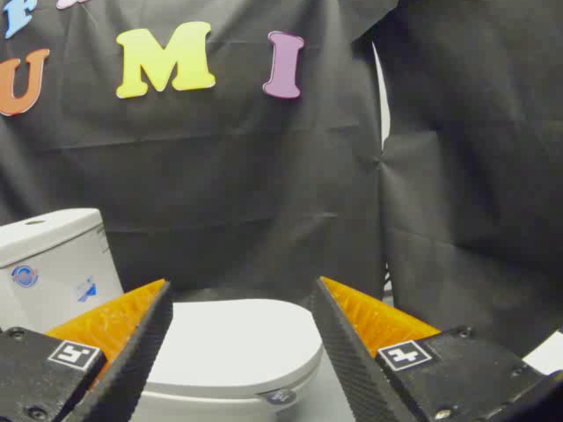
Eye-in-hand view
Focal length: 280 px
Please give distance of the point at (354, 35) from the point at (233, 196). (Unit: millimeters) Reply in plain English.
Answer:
roughly 884 millimetres
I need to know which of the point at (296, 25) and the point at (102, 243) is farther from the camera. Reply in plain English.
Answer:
The point at (296, 25) is deeper.
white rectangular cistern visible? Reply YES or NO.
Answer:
YES.
